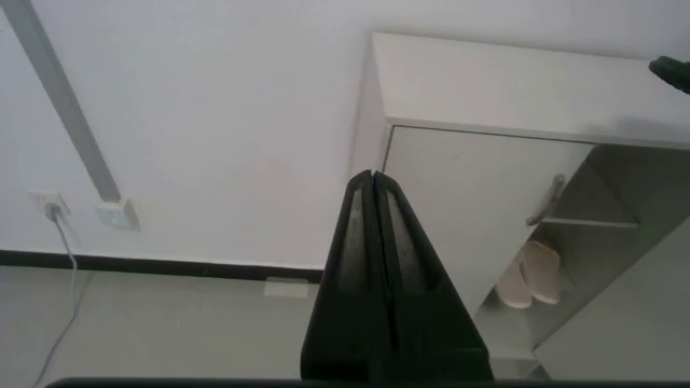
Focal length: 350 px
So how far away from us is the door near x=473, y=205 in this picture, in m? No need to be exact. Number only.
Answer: 0.39
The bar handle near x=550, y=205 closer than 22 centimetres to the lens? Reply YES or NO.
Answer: NO
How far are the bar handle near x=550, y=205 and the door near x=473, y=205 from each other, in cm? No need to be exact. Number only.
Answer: 9
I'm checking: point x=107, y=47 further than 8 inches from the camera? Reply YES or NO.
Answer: YES
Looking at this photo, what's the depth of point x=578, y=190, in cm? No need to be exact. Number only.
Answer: 55
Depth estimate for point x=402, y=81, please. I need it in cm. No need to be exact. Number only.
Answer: 37
